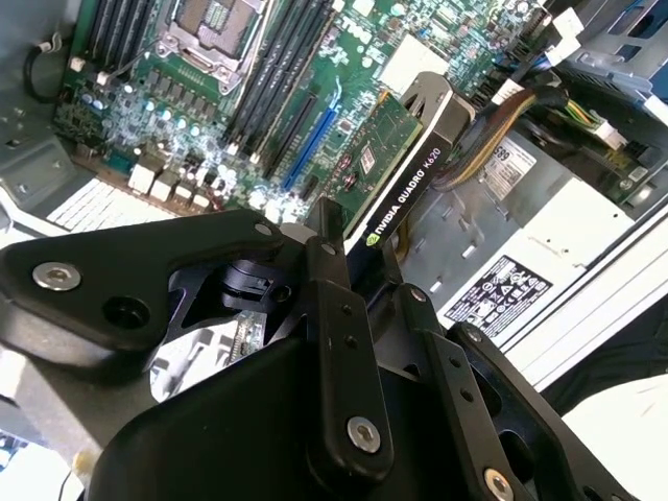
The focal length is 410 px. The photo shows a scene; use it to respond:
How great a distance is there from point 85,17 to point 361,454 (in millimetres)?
393

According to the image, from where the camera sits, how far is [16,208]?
26.4 centimetres

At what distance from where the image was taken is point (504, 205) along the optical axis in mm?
296

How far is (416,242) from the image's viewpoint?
37.9 cm

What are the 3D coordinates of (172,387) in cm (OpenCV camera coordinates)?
(-22.2, 19.1, 56.9)

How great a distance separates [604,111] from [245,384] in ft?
1.158

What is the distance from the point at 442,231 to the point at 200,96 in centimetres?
23.8

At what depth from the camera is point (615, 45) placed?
10.64 inches

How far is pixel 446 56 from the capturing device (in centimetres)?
34.5

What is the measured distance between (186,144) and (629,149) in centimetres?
35.4

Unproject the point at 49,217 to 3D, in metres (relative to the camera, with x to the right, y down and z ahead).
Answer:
(-0.199, -0.023, 0.287)

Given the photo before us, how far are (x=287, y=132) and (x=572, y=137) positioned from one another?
0.241m

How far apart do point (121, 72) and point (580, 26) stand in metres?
0.352

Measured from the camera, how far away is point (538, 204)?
0.884 ft

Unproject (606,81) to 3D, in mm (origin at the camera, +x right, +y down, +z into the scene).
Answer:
(188, -115, 280)

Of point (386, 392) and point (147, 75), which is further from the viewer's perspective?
point (147, 75)

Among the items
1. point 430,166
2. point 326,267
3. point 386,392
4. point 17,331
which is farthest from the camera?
point 430,166

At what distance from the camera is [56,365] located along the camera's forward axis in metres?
0.063

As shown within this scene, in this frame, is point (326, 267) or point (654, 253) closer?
point (326, 267)

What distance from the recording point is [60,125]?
1.203ft

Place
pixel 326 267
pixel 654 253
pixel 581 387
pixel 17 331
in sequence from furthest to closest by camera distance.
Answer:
pixel 581 387
pixel 654 253
pixel 326 267
pixel 17 331

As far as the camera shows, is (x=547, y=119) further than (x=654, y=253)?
No

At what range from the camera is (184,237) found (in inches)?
3.57
